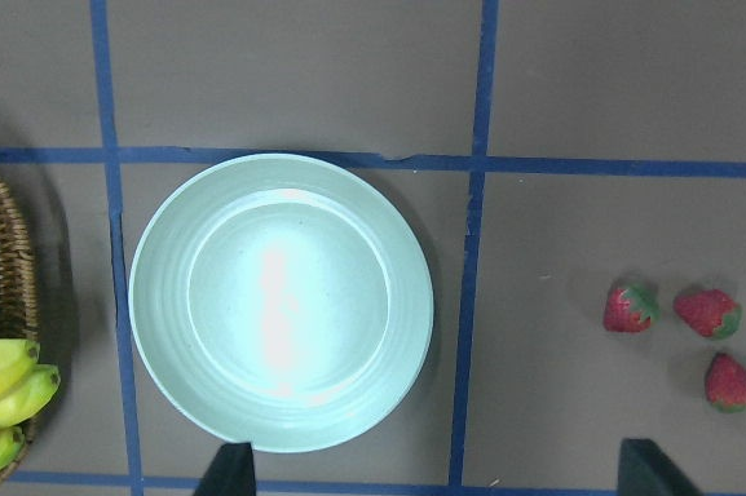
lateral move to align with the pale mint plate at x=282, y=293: Left 3.6 in.
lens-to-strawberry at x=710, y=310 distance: 15.1 in.
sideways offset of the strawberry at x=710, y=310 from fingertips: Right 7.3 in.
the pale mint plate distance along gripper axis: 9.9 in.
